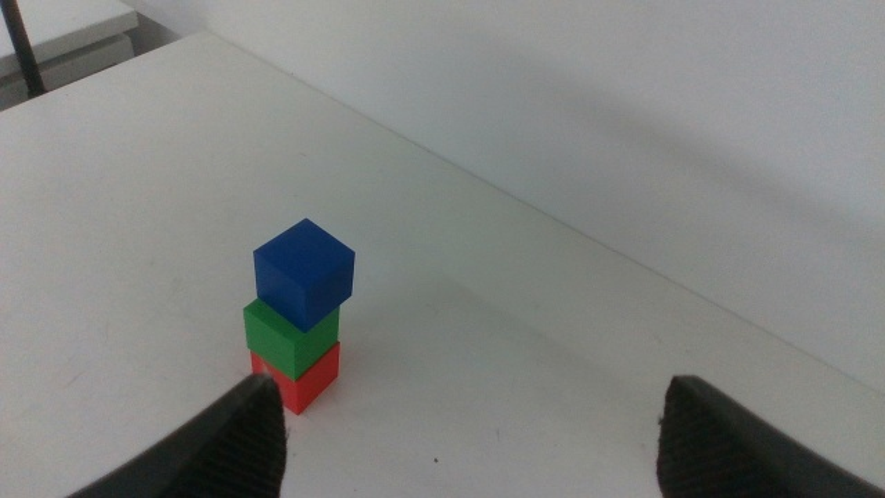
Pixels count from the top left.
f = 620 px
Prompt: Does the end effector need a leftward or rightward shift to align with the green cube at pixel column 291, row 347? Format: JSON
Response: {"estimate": "left"}

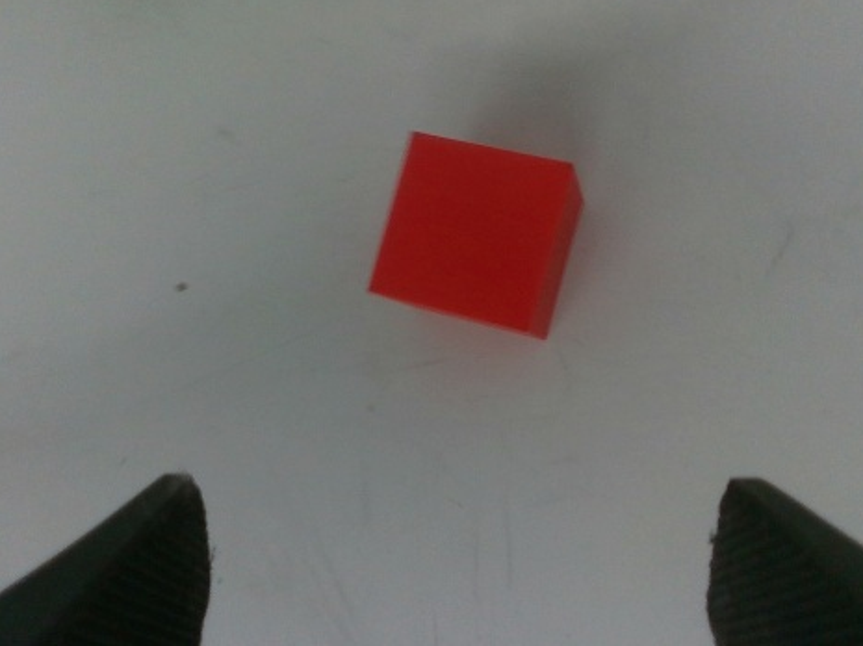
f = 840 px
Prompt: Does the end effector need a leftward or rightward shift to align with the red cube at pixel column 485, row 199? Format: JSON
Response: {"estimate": "right"}

